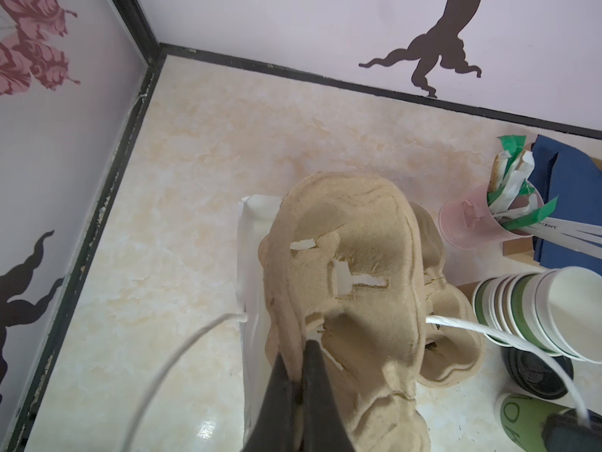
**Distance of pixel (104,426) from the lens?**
~14.3 in

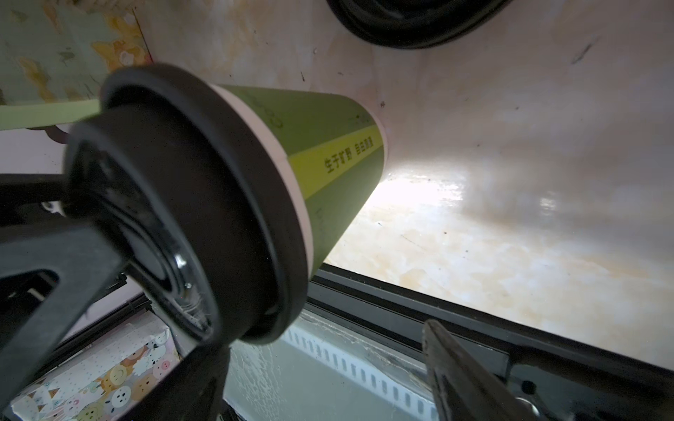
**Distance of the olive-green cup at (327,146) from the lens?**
~3.2 in

